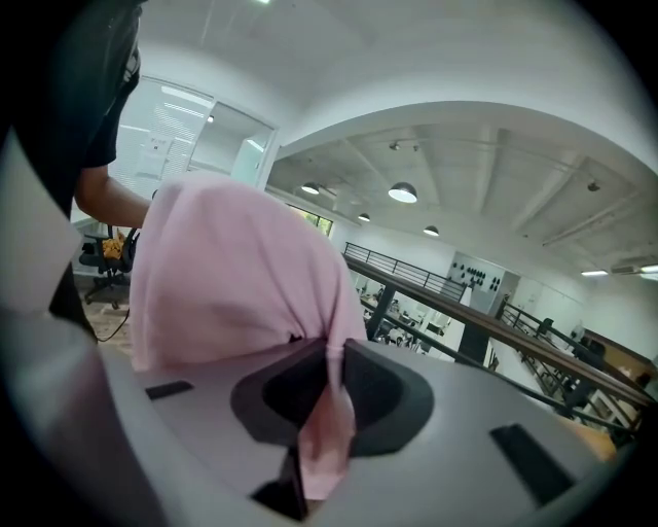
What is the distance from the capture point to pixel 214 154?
1595mm

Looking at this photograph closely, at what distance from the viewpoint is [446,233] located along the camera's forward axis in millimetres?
5626

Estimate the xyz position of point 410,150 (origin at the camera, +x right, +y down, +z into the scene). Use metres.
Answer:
(1.909, -2.775, 3.133)

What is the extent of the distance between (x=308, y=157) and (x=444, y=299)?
19.926 feet

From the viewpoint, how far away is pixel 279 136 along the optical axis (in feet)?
6.340

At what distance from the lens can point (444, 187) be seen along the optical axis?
13.611 ft

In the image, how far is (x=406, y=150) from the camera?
320.1 cm

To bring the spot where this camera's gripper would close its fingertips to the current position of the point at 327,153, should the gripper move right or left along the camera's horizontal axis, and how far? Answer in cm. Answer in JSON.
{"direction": "left", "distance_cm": 20.1}

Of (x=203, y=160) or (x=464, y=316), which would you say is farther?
(x=203, y=160)

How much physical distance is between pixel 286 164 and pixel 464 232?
754.4 centimetres

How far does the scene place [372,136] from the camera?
3.130 meters

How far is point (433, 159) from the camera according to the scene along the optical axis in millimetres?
3157

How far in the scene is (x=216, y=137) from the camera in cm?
148.0

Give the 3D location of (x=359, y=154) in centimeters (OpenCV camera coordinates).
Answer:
(75.2, -317.5, 401.6)

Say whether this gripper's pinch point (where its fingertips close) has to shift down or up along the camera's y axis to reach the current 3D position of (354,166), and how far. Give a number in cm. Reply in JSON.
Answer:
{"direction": "up", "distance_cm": 332.7}

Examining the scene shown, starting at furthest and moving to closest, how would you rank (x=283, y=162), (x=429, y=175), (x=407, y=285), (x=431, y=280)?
(x=431, y=280) → (x=283, y=162) → (x=429, y=175) → (x=407, y=285)

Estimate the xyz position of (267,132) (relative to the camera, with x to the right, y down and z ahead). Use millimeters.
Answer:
(-1016, -2006, 1868)

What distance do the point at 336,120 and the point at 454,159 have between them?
3431 mm

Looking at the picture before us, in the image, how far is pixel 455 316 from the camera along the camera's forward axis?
632mm

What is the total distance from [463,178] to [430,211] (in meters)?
2.682

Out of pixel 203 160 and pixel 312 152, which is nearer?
pixel 203 160

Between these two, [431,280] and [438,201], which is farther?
[431,280]

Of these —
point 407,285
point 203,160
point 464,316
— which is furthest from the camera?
point 203,160

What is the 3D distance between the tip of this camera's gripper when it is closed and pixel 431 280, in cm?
778.5

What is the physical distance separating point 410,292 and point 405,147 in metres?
4.004

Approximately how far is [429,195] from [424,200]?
0.549 m

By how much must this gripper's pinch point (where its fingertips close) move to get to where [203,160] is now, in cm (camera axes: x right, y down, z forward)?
(-179.8, -146.7, 142.0)
